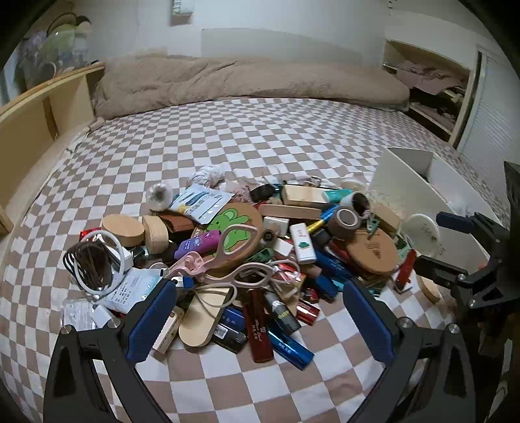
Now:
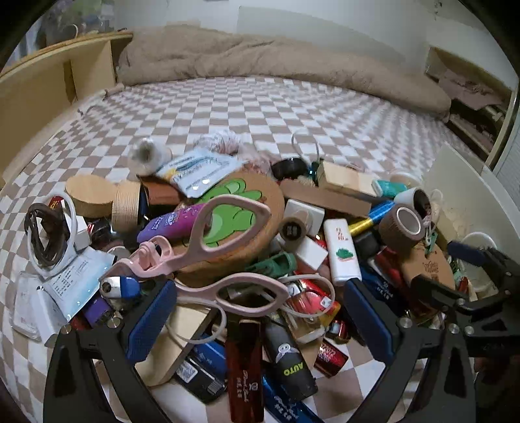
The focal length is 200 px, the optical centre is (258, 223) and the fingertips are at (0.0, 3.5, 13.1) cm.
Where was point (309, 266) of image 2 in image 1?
[282, 255]
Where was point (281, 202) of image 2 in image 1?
[260, 220]
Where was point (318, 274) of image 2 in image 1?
[288, 259]
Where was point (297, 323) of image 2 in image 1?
[280, 287]
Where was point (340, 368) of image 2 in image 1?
[316, 318]
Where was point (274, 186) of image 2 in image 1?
[255, 211]
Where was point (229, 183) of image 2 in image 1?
[226, 211]
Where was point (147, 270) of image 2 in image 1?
[192, 271]
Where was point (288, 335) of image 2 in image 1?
[277, 297]
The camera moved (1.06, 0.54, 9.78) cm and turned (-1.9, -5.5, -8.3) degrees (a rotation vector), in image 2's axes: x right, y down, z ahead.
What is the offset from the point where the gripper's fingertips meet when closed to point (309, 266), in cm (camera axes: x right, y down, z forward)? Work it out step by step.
Match in image 1: (282, 255)
Lens distortion: small
Corrected for the turn = (282, 255) rotated by (1.9, 5.5, 8.3) degrees = (297, 253)
Shift in y = 253 - 266 = -13 px
Pixels from centre = 253 - 223 = 30 px
Depth = (focal length × move down - pixels from centre × move ahead) / shift = (200 × 0.54 - 30 × 9.78) / (-13) = (108 - 293.4) / (-13) = -185.4 / (-13) = 14.3 cm
Right of the camera ≈ 3.8 cm
Down from the camera ≈ 3.2 cm
From the fingertips = (right, down, depth) - fingertips = (3.8, 3.2, 14.3) - (0.0, 3.5, 13.1) = (3.8, -0.3, 1.2) cm
If I closed now, would that point be between the fingertips? maybe
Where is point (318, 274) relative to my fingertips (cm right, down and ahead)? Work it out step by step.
Match in image 1: (288, 259)
Lens distortion: too large to triangulate
Depth ≈ 13.3 cm
Right of the camera ≈ 4.2 cm
Down from the camera ≈ 3.6 cm
From the fingertips = (right, down, depth) - fingertips = (4.2, 3.6, 13.3) - (0.0, 3.5, 13.1) = (4.2, 0.1, 0.2) cm
If I closed now, would that point be between the fingertips? maybe
